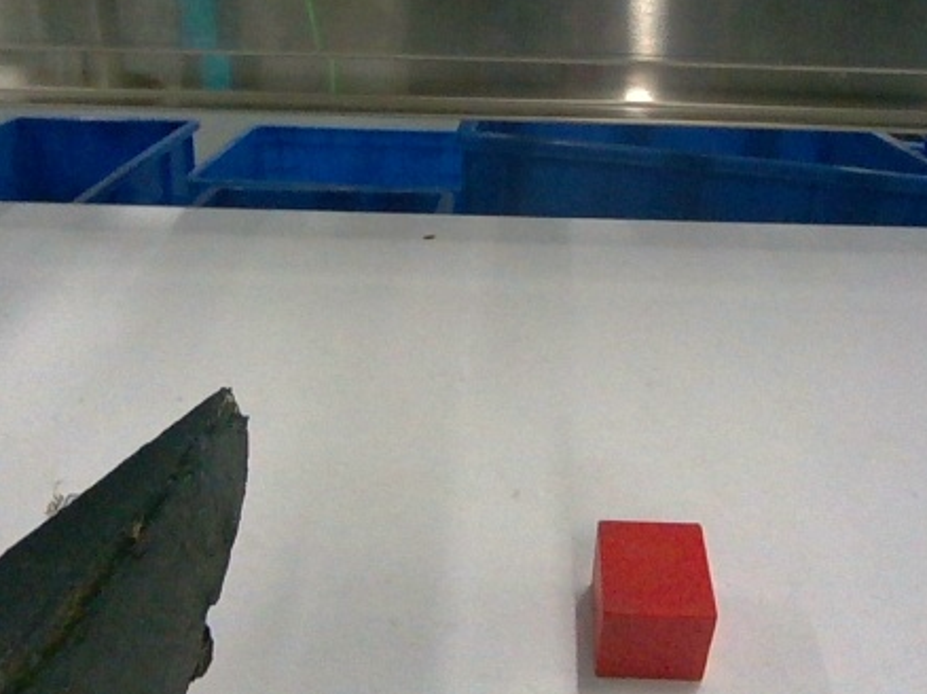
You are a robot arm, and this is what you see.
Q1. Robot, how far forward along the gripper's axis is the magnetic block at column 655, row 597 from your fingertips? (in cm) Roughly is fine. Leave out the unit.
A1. 9

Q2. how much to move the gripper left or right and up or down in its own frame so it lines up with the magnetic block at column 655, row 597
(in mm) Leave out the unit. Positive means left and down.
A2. [-31, 158]

